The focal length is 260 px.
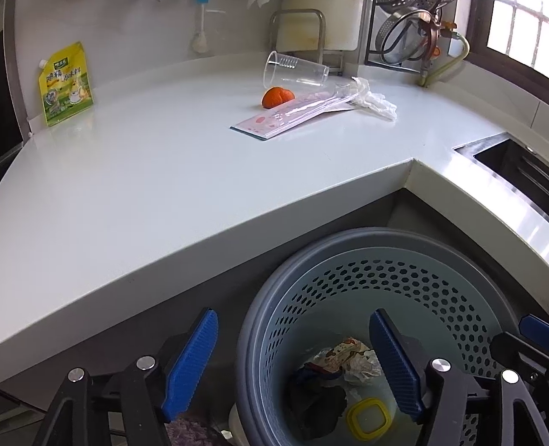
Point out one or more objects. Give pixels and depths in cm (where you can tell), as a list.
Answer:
- yellow-green pouch [65, 85]
- pot rack [416, 16]
- clear plastic cup [296, 71]
- grey perforated trash bin [378, 257]: 26.0 cm
- orange peel [276, 97]: 30.2 cm
- pink flat packet [289, 115]: 27.7 cm

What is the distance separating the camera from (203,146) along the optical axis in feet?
0.764

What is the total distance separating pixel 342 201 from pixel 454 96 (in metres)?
0.713

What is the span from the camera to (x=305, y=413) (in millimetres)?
273

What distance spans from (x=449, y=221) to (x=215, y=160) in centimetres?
23.5

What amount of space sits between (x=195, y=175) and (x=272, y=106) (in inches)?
6.61

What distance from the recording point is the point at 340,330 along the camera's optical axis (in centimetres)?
34.4

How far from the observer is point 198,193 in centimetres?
17.6

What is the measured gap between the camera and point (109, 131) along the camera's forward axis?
0.293m

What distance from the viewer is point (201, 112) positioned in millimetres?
312

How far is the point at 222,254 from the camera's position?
160 millimetres

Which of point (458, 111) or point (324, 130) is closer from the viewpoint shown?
point (324, 130)

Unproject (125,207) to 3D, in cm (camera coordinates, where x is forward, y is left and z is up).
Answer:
(16.7, 10.8, 1.3)

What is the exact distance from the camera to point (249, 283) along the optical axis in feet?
0.696

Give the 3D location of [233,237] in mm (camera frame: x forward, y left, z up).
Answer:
(158, 25, -9)

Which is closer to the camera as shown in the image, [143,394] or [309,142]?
[143,394]

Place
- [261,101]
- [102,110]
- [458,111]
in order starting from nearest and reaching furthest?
[261,101] < [102,110] < [458,111]

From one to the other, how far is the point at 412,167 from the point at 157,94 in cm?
45.5
